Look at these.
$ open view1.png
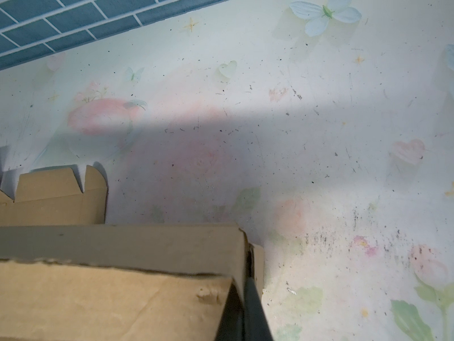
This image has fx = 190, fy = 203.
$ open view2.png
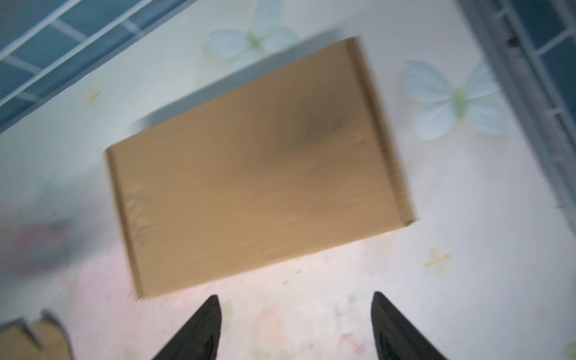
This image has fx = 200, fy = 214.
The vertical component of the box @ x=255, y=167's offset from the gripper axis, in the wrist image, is sixteen millimetres up.
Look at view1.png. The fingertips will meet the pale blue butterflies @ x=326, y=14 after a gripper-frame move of one hundred fifty millimetres right, one hundred seventy-four millimetres up and three hundred forty-six millimetres forward.
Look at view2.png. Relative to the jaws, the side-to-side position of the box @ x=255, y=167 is thirty-three millimetres left.
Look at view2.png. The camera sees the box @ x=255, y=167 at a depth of one hundred ninety-four millimetres.
